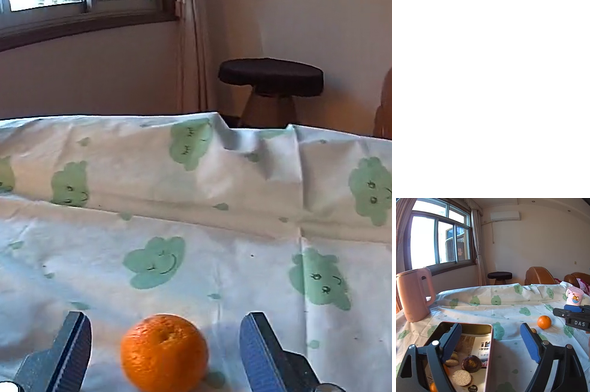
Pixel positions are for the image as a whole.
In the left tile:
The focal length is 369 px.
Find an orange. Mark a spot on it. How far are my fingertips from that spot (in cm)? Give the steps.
Where the fingertips would meet: pixel (166, 326), depth ≈ 12.9 cm
Orange: pixel (165, 355), depth ≈ 17.0 cm
Forward = object depth - fingertip depth = 17.0 - 12.9 = 4.1 cm
Right of the fingertips ≈ 0.0 cm
Down from the fingertips ≈ 2.7 cm
Total distance = sqrt(forward^2 + right^2 + down^2) = sqrt(4.1^2 + 0.0^2 + 2.7^2) = 4.9 cm
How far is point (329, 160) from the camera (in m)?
0.305
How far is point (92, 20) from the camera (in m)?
1.531
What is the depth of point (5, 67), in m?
1.243
